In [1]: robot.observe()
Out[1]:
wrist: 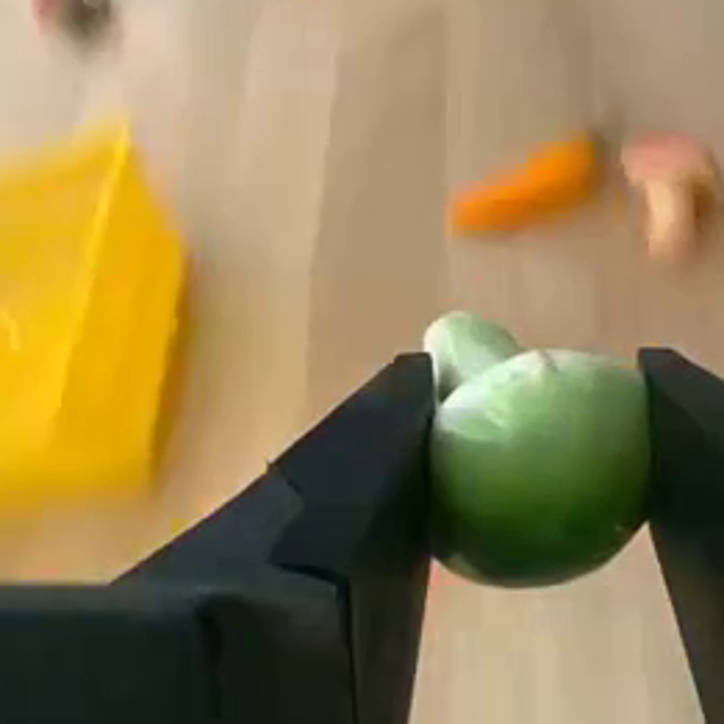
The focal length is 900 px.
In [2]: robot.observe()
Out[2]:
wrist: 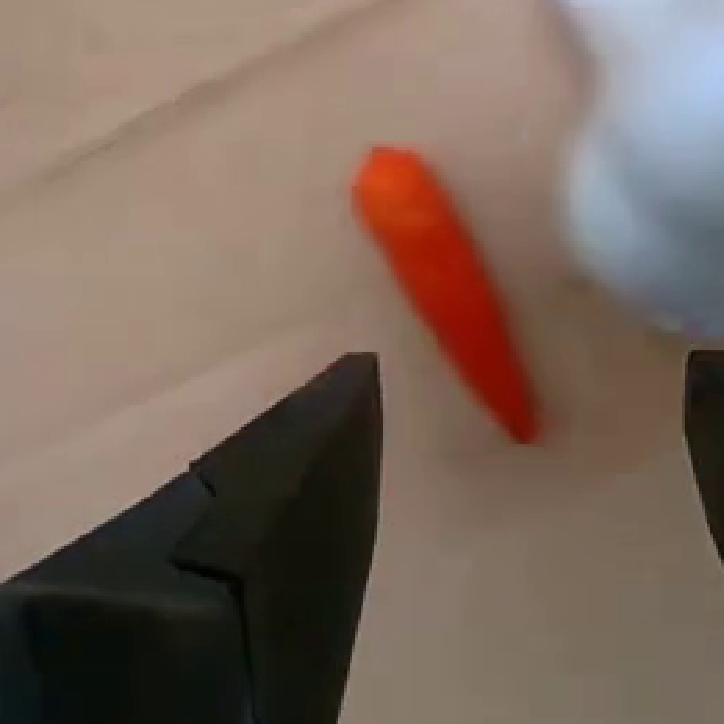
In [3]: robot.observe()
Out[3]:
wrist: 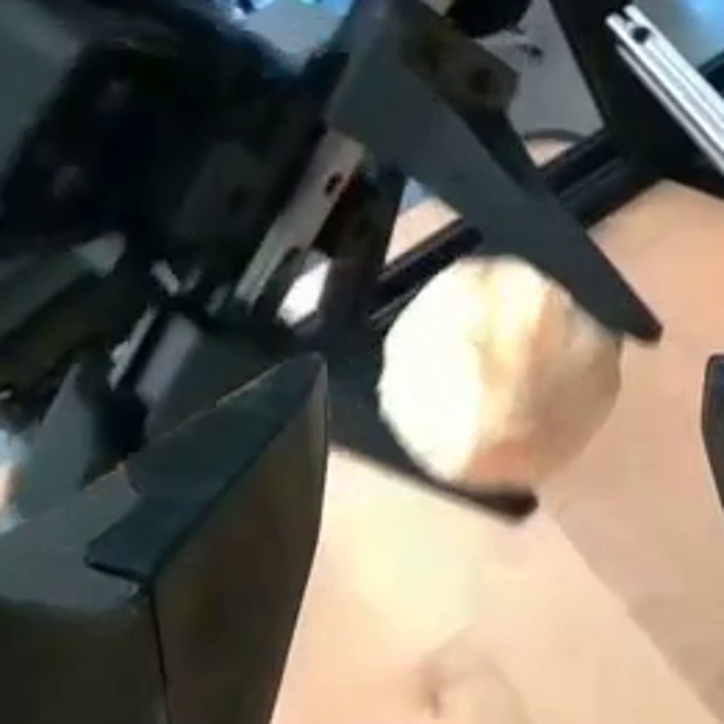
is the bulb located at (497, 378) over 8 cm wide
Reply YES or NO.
NO
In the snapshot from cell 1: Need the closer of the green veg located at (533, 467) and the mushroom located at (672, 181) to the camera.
The green veg
